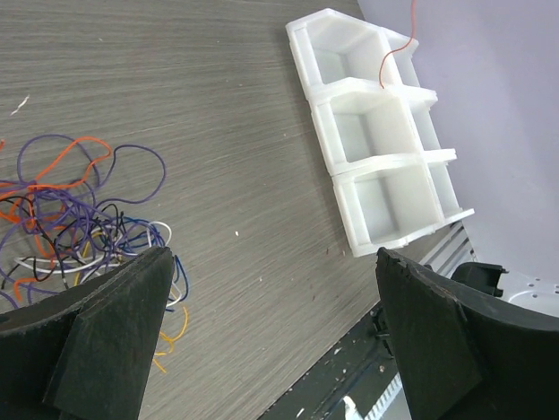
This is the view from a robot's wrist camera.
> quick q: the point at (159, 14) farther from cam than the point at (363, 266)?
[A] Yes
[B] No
[B]
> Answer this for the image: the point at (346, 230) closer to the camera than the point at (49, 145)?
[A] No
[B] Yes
[A]
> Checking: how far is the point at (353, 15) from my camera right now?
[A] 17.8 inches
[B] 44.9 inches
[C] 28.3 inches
[C]
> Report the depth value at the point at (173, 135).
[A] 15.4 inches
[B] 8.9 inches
[A]
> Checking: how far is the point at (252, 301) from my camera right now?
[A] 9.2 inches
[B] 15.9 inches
[B]
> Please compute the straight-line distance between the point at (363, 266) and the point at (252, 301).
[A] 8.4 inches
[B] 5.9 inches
[A]
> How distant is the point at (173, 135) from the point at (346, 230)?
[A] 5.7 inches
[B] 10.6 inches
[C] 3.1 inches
[B]
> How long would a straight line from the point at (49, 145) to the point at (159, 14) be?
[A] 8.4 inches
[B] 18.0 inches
[A]
